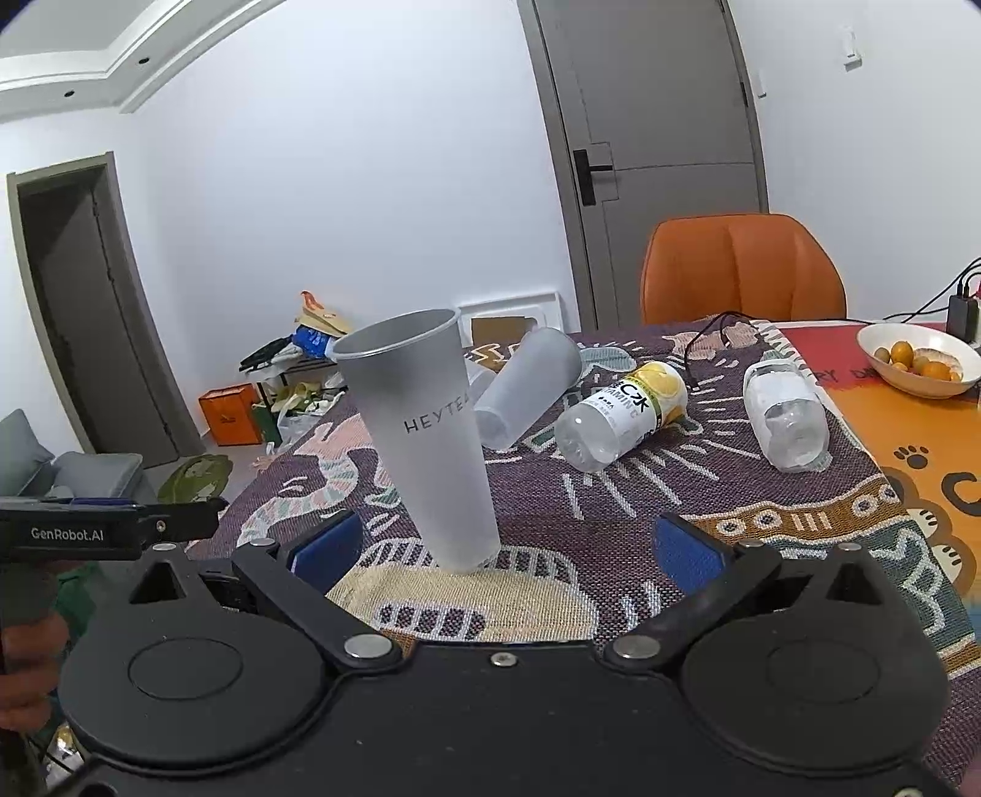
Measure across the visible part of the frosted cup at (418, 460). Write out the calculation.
Actual span ≈ 17.3 cm
Endpoints: (393, 318), (436, 561)
Span in pixels = √((436 - 393)² + (561 - 318)²) = 247 px
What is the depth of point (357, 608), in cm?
29.8
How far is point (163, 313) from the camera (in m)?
2.142
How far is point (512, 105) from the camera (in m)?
1.527
